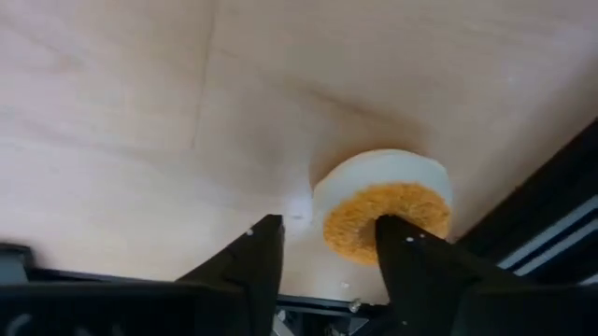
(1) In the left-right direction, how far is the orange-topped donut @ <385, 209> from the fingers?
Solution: Roughly 1.7cm right for the orange-topped donut @ <385, 209>.
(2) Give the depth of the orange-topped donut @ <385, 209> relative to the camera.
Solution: Maybe 10.0cm.
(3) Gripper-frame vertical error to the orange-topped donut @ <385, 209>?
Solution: Around 0.9cm up, I think.
